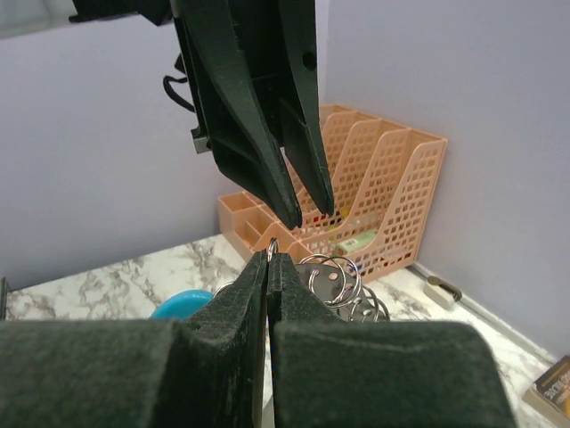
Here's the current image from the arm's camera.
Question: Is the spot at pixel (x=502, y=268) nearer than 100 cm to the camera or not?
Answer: Yep

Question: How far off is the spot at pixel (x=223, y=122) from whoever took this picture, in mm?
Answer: It's about 205 mm away.

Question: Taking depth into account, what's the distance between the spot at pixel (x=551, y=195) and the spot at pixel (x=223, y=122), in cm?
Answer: roughly 53.7 cm

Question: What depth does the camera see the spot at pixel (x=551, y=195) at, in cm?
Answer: Around 52.0 cm.

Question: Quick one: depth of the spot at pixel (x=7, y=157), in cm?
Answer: Approximately 58.7 cm.

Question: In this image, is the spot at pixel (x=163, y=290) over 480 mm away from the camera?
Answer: Yep

